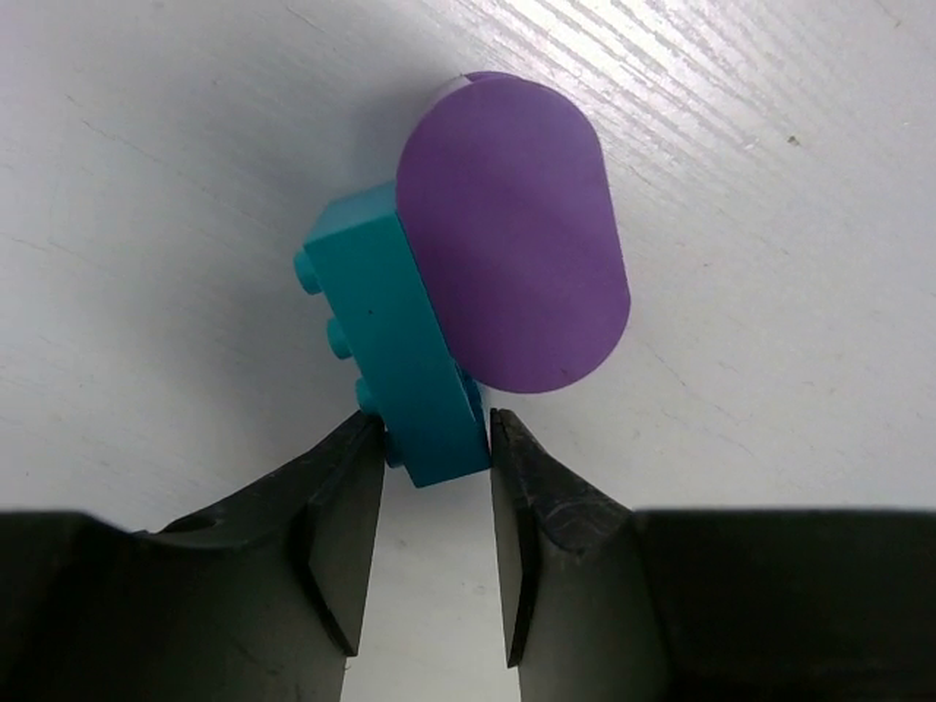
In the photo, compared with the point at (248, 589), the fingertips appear higher.
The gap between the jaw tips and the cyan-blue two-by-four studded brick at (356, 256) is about 0.054 m.
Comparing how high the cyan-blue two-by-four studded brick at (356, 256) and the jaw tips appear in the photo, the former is higher.
